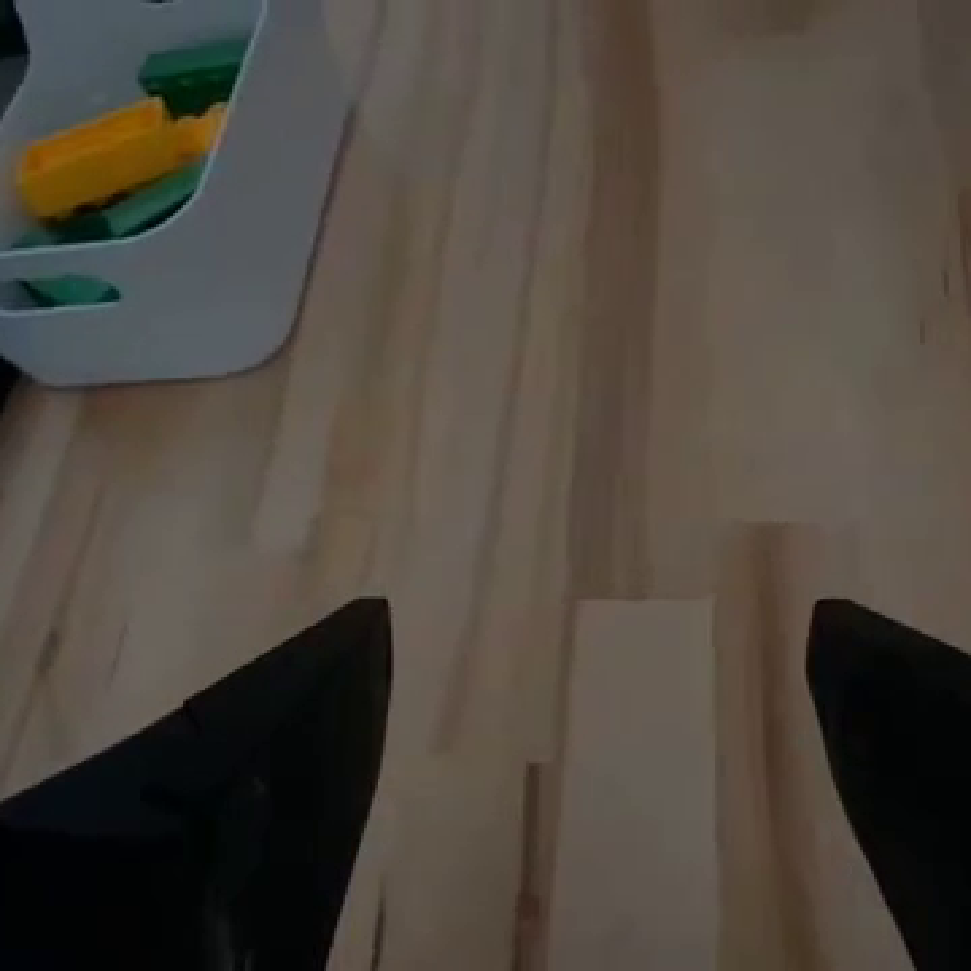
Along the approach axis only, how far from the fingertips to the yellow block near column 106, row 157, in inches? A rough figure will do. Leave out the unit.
11
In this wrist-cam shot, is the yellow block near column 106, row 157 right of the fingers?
No
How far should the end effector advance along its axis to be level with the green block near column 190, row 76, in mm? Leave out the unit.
353
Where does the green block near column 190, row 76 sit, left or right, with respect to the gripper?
left
